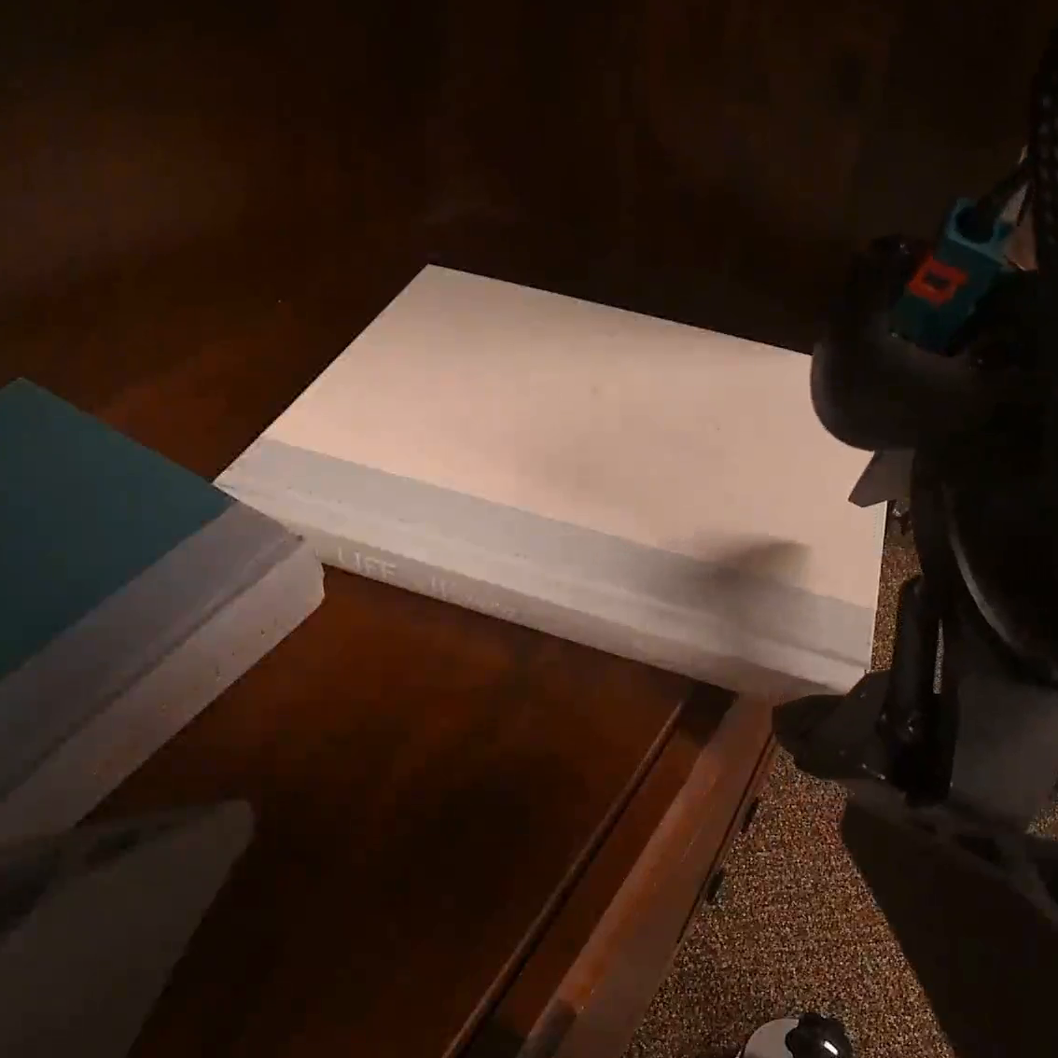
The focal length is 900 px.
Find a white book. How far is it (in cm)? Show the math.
Pixel: (632, 484)
Edge pixels: (313, 384), (879, 555)
Size in pixels = √((879 - 313)² + (555 - 384)²) = 591 px
True size ≈ 23.6 cm
Depth = focal length × true size / size in pixels = 900 × 23.6 / 591 = 35.9 cm
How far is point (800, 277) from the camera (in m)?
0.468
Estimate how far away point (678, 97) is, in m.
0.450
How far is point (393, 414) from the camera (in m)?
0.366
